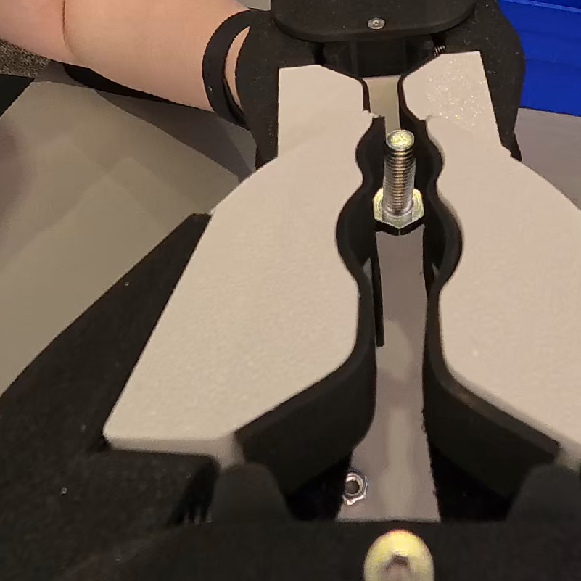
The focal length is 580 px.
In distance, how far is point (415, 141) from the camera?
0.389 ft

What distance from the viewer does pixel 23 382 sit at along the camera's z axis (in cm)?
7.9

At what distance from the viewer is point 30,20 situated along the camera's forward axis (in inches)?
15.61

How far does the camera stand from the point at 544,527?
2.12 inches

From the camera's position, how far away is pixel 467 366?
0.071m

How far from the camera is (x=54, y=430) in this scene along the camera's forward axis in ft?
0.241

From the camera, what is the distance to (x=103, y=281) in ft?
1.165
